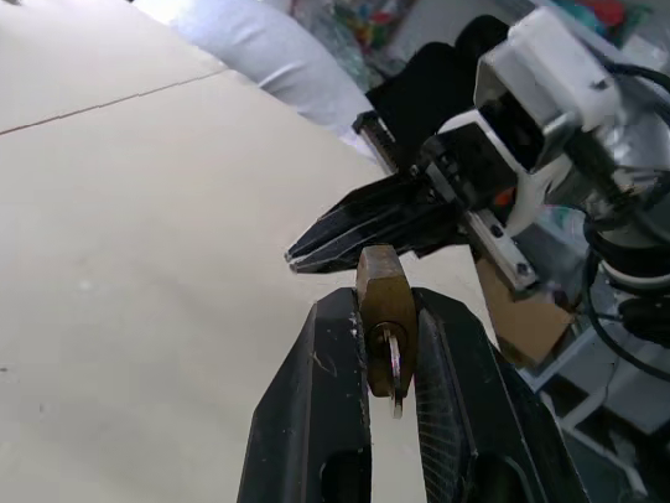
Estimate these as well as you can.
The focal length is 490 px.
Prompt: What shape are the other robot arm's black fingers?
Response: They are long and taper to a narrow tip.

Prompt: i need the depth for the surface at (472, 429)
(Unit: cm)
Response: 6.0 cm.

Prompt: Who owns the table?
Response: The photo can't tell me who owns the table.

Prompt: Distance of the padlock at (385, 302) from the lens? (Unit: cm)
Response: 9.1 cm.

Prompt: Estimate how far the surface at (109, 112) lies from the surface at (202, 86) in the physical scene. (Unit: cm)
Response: 18.1 cm.

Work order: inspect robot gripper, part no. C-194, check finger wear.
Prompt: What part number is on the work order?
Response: The part number is C-194.

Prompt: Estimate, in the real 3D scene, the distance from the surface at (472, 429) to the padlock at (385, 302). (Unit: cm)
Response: 3.4 cm.

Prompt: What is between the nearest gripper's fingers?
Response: A brass-colored metal object with a thin silvery piece sticking out is between them.

